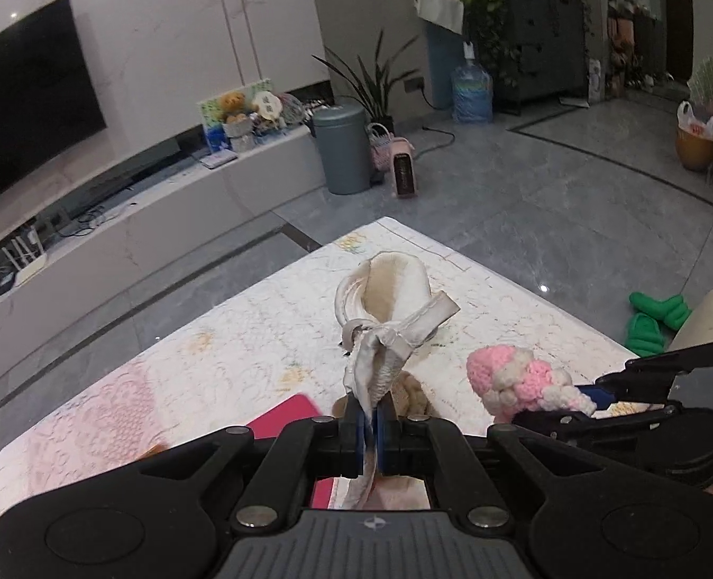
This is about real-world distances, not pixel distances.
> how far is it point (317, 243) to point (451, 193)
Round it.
62 cm
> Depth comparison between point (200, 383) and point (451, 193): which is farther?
point (451, 193)
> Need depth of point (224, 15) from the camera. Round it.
144 cm
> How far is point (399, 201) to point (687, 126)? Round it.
170 cm
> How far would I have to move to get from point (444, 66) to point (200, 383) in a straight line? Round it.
247 cm
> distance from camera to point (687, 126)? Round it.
143 cm
